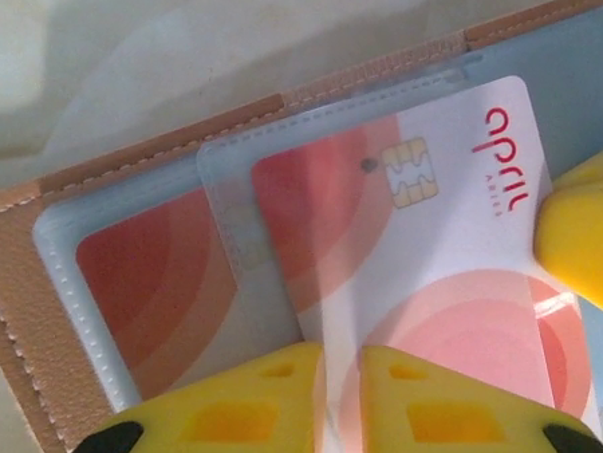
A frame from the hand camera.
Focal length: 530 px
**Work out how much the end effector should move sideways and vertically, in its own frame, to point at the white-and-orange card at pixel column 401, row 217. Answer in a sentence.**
The in-plane displacement from the gripper axis to the white-and-orange card at pixel column 401, row 217 amounts to 0.011 m right and 0.024 m up.

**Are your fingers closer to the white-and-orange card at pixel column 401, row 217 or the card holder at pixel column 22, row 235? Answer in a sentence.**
Comparing distances from the fingertips to the white-and-orange card and to the card holder at pixel column 22, row 235, the shorter one belongs to the white-and-orange card.

